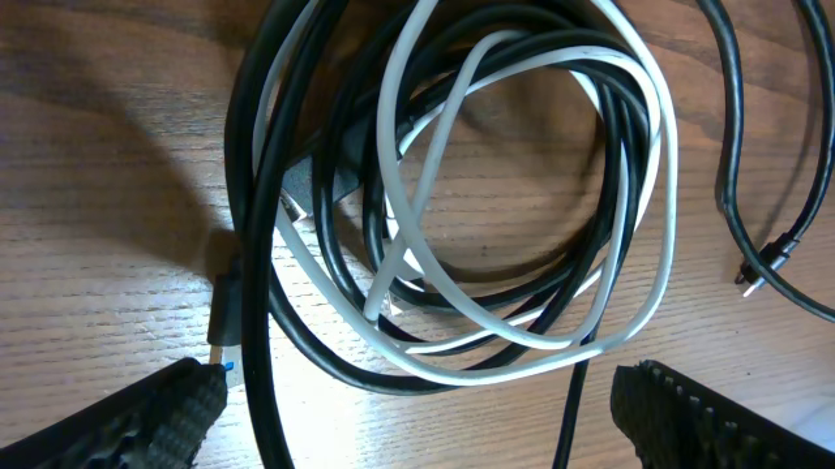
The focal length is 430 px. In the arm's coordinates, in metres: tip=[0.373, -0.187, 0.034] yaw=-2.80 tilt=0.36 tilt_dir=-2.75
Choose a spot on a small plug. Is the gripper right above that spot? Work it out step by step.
Small plug: at (775, 253)
Spot straight below the gripper: (370, 290)
Error right in the picture ~ 0.177 m
Error up in the picture ~ -0.012 m (measured in the arm's xy plane; from this camera angle, the point appears above the landing spot)
Picture right, in the arm's axes = (cos(yaw), sin(yaw)) = (cos(-2.80), sin(-2.80)) = (-0.942, -0.335)
Picture up, in the arm's axes = (-sin(yaw), cos(yaw)) = (0.335, -0.942)
Move = error right * picture right + error up * picture up = 0.177 * (-0.942, -0.335) + (-0.012) * (0.335, -0.942) = (-0.171, -0.048) m
Goal = tip + move = (0.373, -0.187) + (-0.171, -0.048) = (0.202, -0.235) m
Distance to move = sqrt((-0.171)**2 + (-0.048)**2) = 0.178 m
Lined up (within 0.02 m)? 0.178 >= 0.02, so no
